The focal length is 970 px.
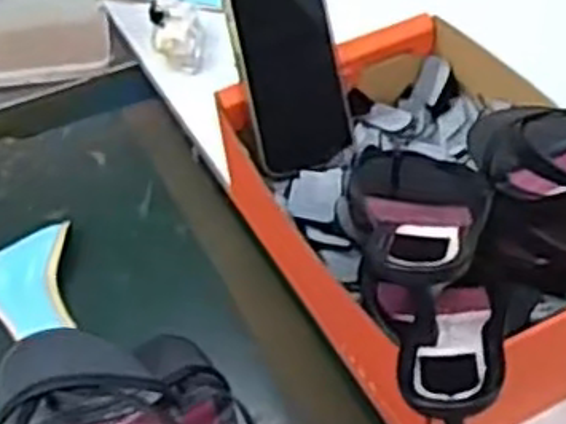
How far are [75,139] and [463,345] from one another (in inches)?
19.89

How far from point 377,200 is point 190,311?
219mm

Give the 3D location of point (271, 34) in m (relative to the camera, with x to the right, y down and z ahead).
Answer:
(-0.008, -0.131, 0.713)

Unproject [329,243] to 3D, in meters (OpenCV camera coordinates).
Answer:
(0.032, 0.022, 0.671)

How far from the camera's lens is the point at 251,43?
0.709 m

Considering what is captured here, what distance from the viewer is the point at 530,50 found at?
92.6 centimetres

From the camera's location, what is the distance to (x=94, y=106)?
93.7 cm

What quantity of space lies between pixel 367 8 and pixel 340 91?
282mm

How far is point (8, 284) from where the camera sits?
77.6 centimetres

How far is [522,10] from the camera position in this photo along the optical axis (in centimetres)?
96.9

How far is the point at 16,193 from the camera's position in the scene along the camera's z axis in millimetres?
875

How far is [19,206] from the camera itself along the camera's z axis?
860 millimetres

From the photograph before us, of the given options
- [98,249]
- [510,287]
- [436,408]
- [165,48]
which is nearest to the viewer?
[436,408]

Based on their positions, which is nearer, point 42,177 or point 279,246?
point 279,246

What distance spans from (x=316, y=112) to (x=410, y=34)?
0.355ft

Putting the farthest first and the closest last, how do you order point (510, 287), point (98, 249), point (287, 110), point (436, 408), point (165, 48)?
point (165, 48) > point (98, 249) > point (287, 110) > point (510, 287) > point (436, 408)

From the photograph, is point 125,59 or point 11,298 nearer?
point 11,298

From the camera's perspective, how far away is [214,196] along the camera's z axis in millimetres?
857

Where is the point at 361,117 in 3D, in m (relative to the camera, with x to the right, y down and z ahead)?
(0.061, -0.075, 0.761)

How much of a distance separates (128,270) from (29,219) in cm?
11.0

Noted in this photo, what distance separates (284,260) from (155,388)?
0.762 ft

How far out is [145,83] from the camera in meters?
0.946

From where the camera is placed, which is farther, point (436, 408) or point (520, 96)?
point (520, 96)
